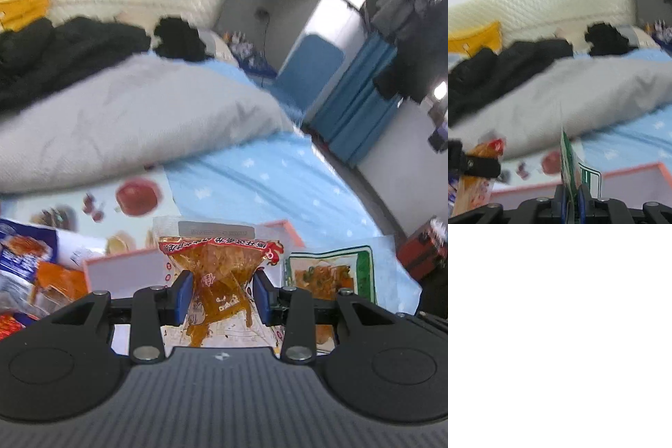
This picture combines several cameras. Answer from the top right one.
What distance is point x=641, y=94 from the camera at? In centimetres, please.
Approx. 69 centimeters
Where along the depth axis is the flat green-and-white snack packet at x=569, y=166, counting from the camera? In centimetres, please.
Approx. 13 centimeters
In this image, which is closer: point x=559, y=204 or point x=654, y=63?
Point x=559, y=204
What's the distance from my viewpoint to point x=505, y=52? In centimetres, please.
Approx. 100 centimeters
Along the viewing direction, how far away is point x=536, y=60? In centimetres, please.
Approx. 89 centimeters
